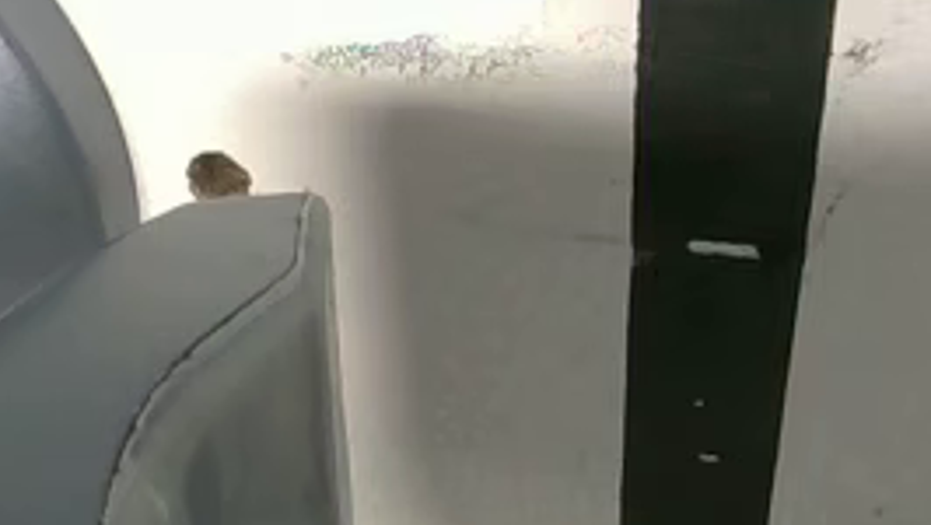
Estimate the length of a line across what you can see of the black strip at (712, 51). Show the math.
Real span ≈ 2.0 cm
Endpoints: (640, 47), (829, 60)
Apparent span = √((829 − 640)² + (60 − 47)²) = 189 px
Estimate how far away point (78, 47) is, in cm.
16.7
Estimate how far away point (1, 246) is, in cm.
17.3
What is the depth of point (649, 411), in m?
0.181
